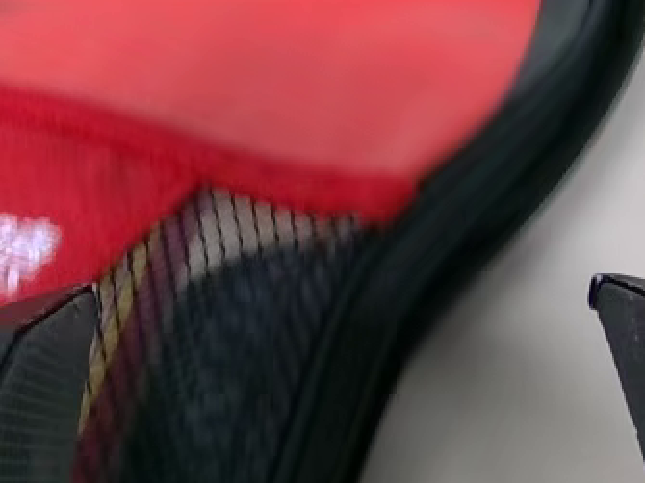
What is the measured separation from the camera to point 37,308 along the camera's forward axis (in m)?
0.08

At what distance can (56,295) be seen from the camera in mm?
90

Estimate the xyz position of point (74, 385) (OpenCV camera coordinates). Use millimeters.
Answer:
(-31, 18, 92)

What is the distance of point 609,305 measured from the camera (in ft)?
0.34

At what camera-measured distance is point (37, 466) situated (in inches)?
3.01

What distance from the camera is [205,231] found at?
0.14 metres

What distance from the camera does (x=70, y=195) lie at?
146 mm

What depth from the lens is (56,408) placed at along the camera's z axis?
84 millimetres

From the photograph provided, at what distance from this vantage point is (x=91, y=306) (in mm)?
99

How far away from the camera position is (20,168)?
15.1 centimetres

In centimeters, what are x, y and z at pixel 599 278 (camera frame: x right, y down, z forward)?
(3.8, 0.5, 10.7)
